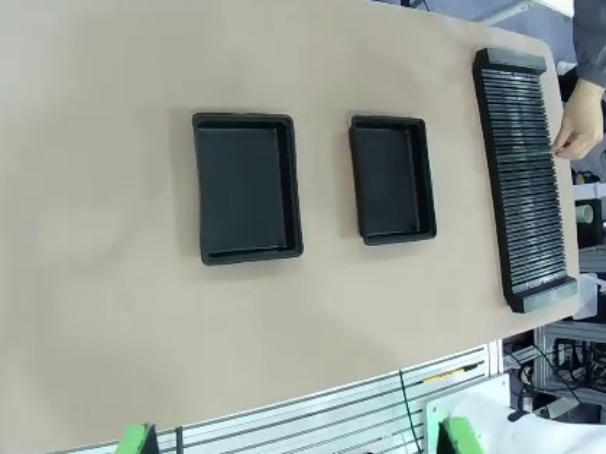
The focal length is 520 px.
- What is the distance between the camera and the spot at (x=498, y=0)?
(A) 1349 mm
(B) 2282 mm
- B
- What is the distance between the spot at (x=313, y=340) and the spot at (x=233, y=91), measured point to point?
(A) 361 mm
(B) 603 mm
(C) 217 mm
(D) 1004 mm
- A
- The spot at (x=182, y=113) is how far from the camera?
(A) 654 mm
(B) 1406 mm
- A
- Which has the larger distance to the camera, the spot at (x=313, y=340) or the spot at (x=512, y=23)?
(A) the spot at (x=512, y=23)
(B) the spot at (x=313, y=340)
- A
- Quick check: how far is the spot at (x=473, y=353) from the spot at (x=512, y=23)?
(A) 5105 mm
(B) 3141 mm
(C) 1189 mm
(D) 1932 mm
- D
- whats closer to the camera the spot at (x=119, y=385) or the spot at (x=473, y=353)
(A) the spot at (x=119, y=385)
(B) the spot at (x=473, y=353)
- A
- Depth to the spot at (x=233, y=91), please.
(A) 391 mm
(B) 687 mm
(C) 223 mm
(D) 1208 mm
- B
